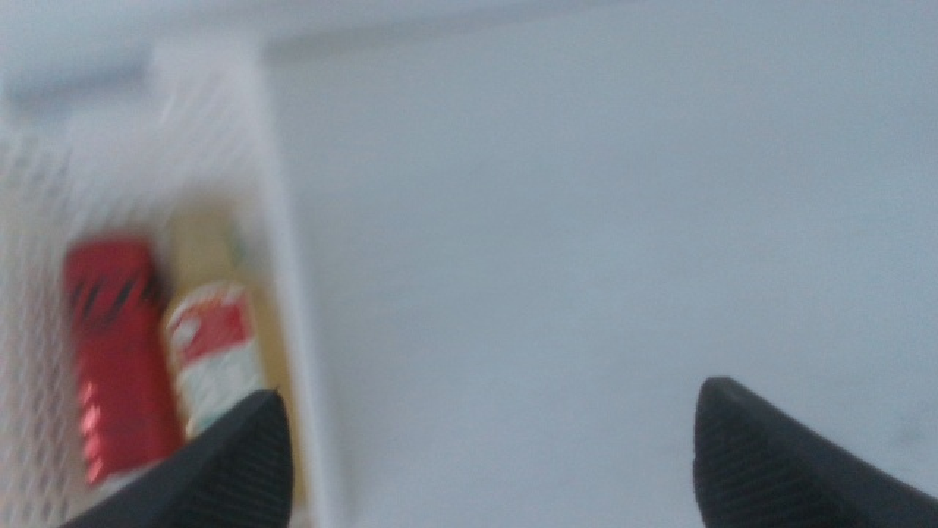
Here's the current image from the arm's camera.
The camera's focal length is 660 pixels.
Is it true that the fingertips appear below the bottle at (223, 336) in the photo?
yes
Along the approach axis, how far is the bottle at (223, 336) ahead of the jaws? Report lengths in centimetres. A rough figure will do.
23
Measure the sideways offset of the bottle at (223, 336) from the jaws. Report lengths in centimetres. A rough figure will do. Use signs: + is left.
14
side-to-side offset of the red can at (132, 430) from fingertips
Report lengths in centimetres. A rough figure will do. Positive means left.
18
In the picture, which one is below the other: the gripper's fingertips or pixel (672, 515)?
pixel (672, 515)
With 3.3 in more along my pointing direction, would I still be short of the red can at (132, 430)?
yes
